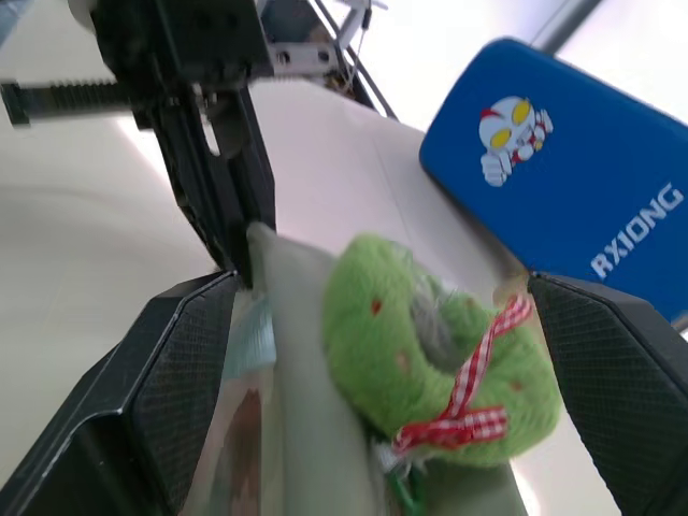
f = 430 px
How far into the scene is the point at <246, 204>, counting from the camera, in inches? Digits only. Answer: 6.3
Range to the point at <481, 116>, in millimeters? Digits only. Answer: 513
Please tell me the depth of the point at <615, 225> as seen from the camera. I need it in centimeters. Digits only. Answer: 40.3
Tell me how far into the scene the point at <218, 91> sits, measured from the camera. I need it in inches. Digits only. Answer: 6.0
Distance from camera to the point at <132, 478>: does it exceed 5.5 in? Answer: no
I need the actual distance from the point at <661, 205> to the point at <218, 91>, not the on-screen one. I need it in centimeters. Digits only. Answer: 40.1
